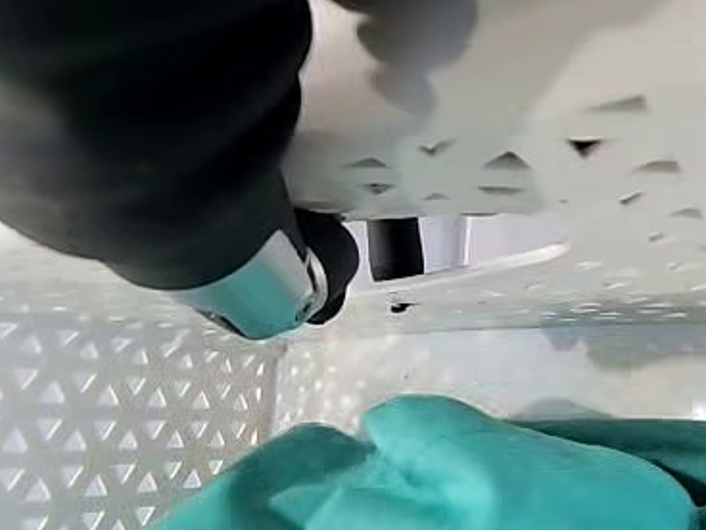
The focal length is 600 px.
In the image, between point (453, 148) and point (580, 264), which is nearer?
point (453, 148)

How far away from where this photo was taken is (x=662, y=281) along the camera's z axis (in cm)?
14.6

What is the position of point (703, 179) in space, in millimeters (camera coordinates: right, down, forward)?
(53, -13, 87)

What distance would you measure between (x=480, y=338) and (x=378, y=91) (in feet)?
0.638

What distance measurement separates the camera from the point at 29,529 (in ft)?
0.738

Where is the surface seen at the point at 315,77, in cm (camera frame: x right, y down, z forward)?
(-0.4, -2.3, 7.6)

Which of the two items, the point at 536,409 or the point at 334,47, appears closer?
the point at 334,47

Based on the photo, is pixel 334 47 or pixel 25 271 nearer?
pixel 334 47

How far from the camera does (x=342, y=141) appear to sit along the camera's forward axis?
8.7cm

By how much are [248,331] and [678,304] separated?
136mm

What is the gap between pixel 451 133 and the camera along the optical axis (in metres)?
0.082

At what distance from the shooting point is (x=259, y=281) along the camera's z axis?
0.095 metres

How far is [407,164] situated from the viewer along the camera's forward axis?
0.093 meters

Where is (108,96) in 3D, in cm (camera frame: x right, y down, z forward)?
(-2.0, -1.4, 5.3)

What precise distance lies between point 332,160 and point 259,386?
228mm

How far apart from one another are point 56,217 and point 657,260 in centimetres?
11.6

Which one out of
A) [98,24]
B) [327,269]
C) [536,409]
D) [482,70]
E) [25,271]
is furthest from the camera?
[536,409]

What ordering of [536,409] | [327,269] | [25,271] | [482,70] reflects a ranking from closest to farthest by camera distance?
1. [482,70]
2. [327,269]
3. [25,271]
4. [536,409]

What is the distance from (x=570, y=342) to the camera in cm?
23.2

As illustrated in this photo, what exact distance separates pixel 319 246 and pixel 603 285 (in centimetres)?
8.4

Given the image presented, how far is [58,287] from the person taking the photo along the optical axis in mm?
191

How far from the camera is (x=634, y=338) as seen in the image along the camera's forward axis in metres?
0.218

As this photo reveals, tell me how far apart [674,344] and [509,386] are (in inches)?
2.60
